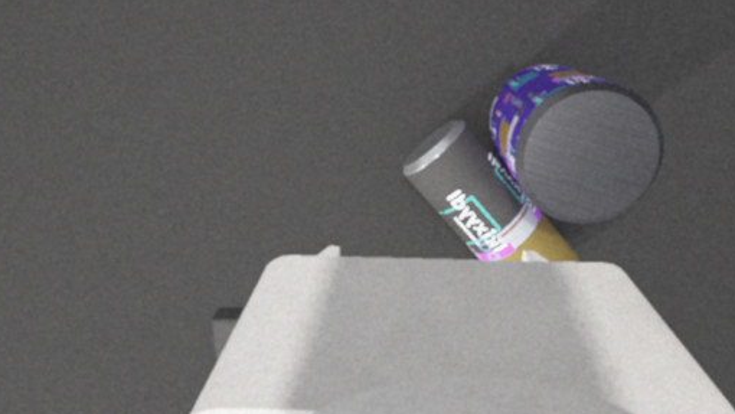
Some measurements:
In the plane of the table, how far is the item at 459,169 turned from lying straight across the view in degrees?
48
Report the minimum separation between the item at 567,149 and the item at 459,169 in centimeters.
0.4
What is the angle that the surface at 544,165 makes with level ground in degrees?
0
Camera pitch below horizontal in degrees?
69
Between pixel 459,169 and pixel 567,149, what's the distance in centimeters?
8.0
